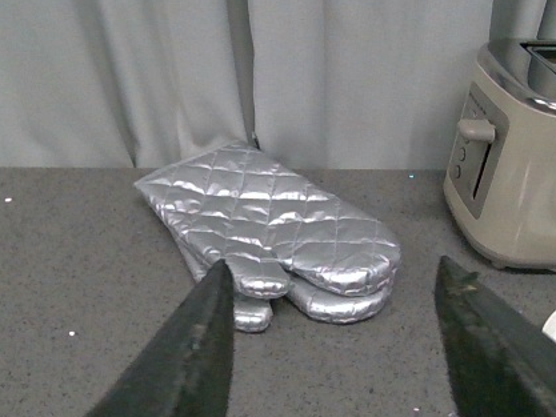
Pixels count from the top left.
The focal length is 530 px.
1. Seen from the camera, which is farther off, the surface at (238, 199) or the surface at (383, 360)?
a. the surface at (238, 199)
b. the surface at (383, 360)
a
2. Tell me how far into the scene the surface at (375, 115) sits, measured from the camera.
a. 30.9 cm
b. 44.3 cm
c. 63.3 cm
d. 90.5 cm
c
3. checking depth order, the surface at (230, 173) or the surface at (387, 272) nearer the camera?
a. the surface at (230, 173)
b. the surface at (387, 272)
b
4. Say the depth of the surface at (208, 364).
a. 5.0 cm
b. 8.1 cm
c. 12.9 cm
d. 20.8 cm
b
